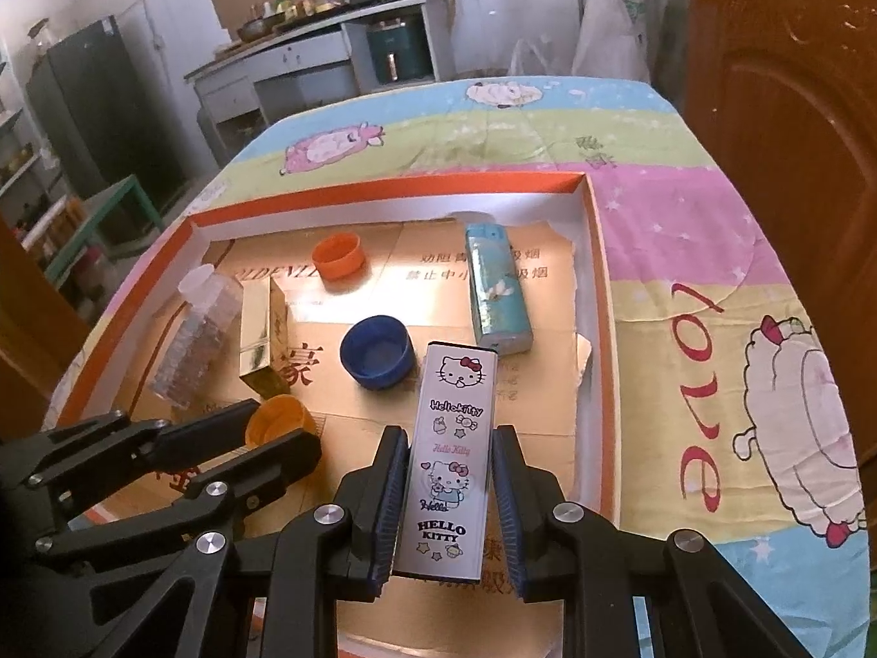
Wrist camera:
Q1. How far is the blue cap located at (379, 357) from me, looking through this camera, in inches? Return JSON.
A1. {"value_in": 6.6}

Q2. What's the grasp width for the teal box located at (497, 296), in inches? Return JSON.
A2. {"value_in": 0.9}

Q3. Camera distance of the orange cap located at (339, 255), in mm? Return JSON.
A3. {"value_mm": 227}

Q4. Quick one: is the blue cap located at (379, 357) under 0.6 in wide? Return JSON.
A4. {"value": false}

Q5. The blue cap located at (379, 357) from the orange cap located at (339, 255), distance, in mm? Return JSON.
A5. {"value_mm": 89}

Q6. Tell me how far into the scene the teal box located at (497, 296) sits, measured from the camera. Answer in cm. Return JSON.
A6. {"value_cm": 16.9}

